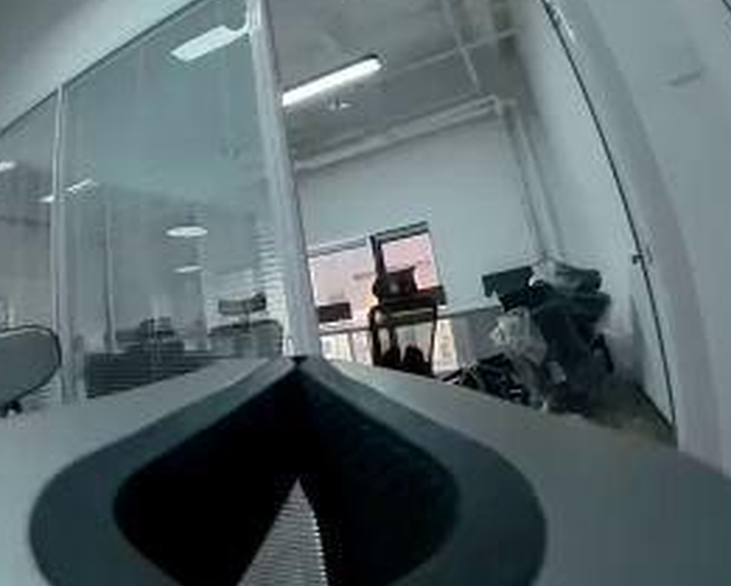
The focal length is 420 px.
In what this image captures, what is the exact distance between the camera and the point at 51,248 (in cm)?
169.7

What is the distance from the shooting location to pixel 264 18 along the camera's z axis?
121.3 centimetres

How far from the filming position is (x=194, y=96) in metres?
1.347

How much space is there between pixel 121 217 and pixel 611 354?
322.4 cm

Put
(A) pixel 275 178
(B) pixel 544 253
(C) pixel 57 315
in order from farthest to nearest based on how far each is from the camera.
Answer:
(B) pixel 544 253
(C) pixel 57 315
(A) pixel 275 178

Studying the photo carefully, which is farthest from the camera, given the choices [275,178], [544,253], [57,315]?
[544,253]

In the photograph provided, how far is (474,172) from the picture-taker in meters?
4.813

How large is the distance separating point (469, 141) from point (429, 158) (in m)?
0.515

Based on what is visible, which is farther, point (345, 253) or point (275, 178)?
point (345, 253)

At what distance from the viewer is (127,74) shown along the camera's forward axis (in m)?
1.473

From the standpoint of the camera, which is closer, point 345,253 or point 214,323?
point 214,323

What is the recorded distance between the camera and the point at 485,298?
15.827ft

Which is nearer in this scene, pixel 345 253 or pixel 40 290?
pixel 40 290

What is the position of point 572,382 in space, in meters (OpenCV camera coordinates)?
(1.431, 0.672, 2.995)

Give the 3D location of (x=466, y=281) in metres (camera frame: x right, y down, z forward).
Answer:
(1.149, -0.102, 4.959)

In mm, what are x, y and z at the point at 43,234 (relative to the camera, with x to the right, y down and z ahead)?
(-1578, -196, 1762)

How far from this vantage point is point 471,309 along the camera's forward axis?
4.739m

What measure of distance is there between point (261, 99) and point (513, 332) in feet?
8.180

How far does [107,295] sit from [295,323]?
90.4 centimetres

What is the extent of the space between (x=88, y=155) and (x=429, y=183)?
4.057 meters

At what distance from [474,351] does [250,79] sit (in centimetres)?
421.4

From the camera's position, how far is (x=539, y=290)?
3.017 metres

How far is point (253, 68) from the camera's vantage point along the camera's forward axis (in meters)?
1.246
